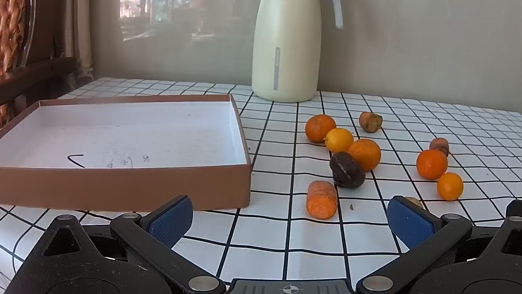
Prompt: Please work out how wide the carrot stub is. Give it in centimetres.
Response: about 2.7 centimeters

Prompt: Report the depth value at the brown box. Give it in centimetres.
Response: about 31.6 centimeters

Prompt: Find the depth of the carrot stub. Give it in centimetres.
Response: about 25.5 centimeters

